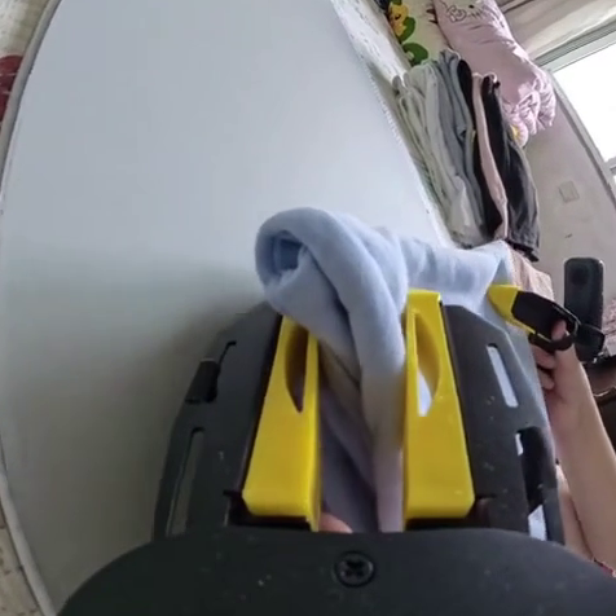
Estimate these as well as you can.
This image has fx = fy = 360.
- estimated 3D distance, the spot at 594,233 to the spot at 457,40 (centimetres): 116
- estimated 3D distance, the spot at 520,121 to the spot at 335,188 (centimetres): 142
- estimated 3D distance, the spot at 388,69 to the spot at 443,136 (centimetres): 30
